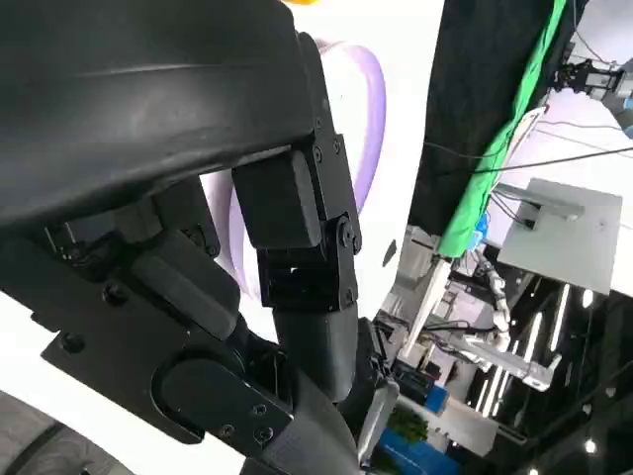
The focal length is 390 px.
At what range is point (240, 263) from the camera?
0.24 meters
